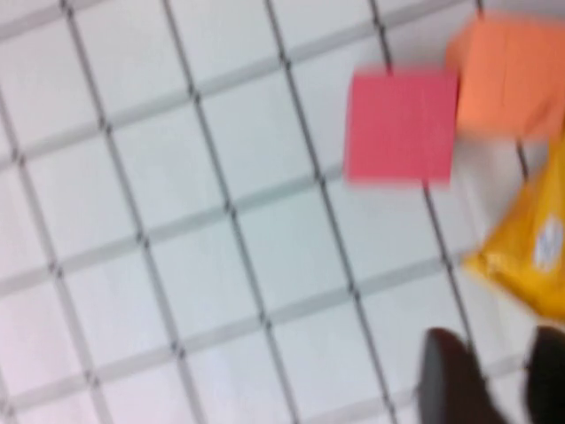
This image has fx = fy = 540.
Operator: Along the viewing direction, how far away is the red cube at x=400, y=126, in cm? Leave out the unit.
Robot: 18.8
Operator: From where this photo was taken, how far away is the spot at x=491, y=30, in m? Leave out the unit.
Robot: 0.186
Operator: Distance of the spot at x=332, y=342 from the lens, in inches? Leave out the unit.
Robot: 8.9
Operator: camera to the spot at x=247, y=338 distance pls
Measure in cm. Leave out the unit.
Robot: 22.7
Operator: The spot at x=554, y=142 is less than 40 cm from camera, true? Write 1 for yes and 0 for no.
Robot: 1
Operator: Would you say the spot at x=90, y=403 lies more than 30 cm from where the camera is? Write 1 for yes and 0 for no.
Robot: 0
